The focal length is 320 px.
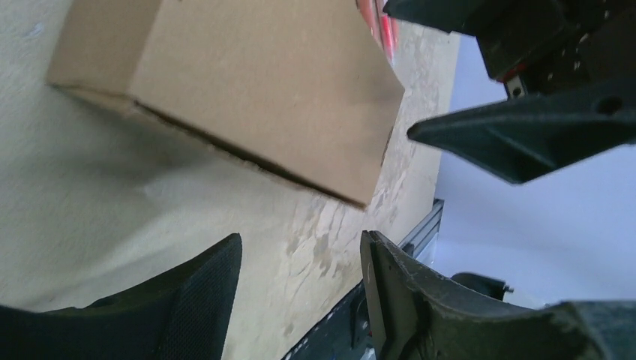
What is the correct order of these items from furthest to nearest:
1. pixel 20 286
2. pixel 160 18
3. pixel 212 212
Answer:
pixel 212 212, pixel 20 286, pixel 160 18

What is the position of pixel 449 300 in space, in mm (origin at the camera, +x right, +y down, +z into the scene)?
(30, 28, 76)

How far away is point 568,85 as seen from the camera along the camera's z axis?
18.3 centimetres

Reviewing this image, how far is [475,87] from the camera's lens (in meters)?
0.583

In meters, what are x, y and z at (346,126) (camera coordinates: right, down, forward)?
(0.013, -0.031, 0.178)

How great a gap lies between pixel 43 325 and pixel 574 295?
29.77 inches

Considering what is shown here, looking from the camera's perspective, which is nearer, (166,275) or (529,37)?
(166,275)

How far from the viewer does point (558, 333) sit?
1.51 inches

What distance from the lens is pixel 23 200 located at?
4.28 inches

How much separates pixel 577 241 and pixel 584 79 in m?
0.526

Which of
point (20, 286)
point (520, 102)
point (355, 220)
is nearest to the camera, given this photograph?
point (20, 286)

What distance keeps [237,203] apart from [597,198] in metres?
0.613

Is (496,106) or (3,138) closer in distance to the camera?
(3,138)

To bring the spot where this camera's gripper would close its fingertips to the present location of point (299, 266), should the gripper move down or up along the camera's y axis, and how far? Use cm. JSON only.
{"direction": "down", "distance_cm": 4.6}

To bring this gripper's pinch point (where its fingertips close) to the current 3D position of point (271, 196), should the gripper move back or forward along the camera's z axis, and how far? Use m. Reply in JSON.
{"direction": "forward", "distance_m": 0.071}

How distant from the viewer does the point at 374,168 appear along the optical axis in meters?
0.226

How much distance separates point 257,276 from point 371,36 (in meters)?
0.171

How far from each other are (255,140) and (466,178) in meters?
0.613

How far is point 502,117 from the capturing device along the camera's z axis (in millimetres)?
148

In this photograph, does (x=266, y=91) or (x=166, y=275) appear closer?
(x=166, y=275)

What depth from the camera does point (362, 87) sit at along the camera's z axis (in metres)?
0.184

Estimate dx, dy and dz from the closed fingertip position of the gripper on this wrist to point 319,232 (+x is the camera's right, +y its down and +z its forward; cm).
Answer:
(0.4, 1.9, 13.6)

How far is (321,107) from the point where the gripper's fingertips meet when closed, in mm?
61

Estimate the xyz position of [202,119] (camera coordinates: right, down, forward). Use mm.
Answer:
(-38, -20, 101)

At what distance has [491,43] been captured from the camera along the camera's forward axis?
213 millimetres

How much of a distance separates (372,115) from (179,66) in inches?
5.26

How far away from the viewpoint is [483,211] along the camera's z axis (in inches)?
25.32
